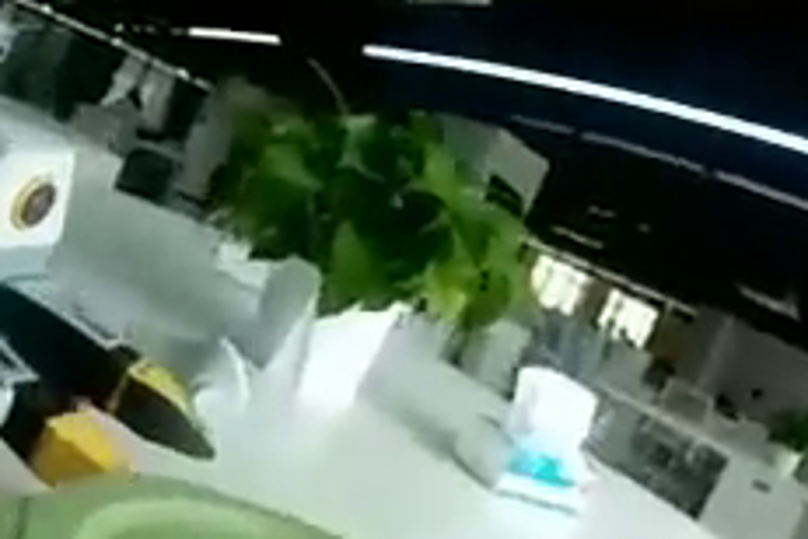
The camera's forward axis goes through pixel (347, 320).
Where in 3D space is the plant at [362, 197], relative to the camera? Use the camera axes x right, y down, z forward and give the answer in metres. (-0.017, -0.129, 0.691)
